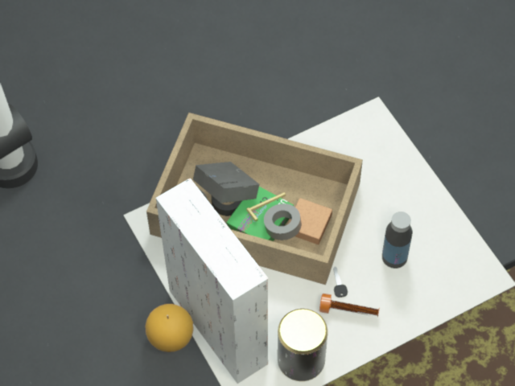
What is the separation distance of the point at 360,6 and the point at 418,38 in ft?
0.408

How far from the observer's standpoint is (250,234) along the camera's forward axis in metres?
2.067

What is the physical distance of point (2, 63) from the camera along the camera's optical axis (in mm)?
2291

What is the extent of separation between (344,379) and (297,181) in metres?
0.808

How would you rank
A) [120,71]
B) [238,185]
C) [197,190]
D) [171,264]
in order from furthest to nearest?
[120,71], [238,185], [171,264], [197,190]

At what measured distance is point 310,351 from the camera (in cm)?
187.8

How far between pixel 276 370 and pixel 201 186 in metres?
0.326

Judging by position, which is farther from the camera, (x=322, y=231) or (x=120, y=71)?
(x=120, y=71)

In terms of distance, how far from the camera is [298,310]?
191.0 cm

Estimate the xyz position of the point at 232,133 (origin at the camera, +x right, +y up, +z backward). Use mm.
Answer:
(-42, 99, -2129)

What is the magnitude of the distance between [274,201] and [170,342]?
0.304 m

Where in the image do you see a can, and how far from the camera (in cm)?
(302, 344), 188.2 cm

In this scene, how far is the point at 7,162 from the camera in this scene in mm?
2117

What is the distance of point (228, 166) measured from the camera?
6.952ft

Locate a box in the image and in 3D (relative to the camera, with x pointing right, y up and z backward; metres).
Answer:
(215, 280), at (-0.057, -0.119, -1.750)

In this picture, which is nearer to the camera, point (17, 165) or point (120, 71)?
point (17, 165)

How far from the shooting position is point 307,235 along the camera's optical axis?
2076 mm

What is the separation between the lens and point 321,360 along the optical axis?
76.06 inches

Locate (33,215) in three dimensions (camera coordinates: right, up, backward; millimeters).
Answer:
(-370, -38, -2128)
